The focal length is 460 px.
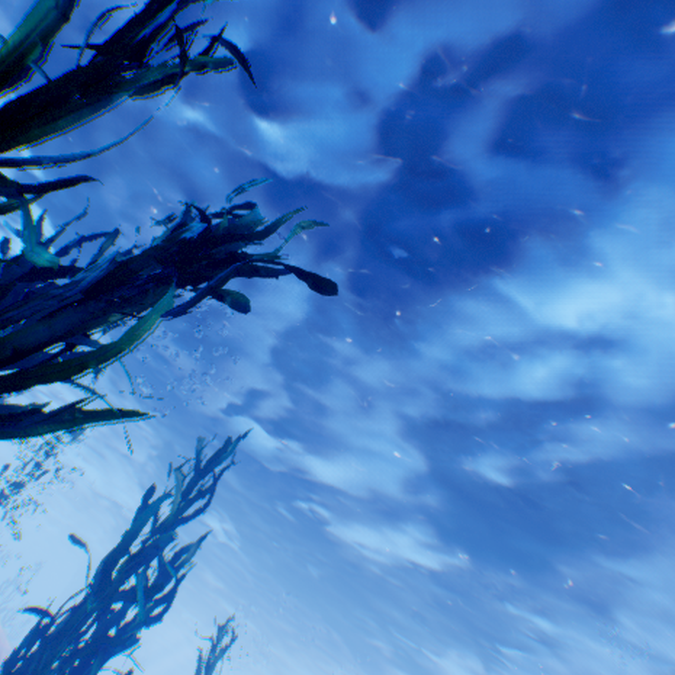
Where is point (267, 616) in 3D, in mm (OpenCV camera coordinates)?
(-4294, 16386, 28757)

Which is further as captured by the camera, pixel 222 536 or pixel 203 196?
pixel 222 536

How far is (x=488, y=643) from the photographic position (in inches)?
642

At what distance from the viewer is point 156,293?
2411mm

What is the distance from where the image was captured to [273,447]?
1500 centimetres

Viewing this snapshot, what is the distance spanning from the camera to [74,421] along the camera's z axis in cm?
201

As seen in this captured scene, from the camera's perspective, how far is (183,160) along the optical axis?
29.6 feet

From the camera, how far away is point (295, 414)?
516 inches

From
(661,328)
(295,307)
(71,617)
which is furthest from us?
(295,307)

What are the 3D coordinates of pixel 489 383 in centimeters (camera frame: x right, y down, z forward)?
(284, 83, 913)

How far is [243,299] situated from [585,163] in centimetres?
535

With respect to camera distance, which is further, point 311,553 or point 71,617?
point 311,553

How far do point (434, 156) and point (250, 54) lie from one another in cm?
336

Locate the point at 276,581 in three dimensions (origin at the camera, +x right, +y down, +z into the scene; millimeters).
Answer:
(-3112, 11815, 23616)

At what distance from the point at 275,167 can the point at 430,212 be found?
293cm

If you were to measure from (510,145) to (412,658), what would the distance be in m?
21.5

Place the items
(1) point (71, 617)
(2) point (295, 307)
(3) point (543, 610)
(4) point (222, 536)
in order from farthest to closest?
1. (4) point (222, 536)
2. (3) point (543, 610)
3. (2) point (295, 307)
4. (1) point (71, 617)

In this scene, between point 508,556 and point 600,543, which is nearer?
point 600,543

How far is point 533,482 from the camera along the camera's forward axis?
33.9 feet

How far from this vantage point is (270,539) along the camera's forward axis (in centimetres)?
2034

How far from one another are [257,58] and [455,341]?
234 inches

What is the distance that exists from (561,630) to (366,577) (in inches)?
258

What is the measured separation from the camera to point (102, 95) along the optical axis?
4.95ft
